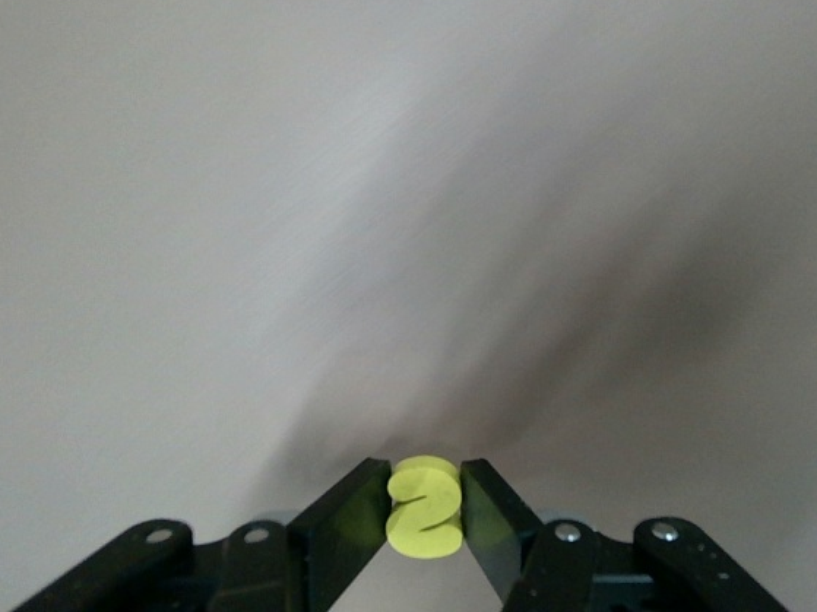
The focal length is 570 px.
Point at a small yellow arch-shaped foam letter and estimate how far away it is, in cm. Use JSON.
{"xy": [424, 530], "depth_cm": 13.8}
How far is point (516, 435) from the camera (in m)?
0.17
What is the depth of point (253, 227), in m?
0.17
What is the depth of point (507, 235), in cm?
16.5
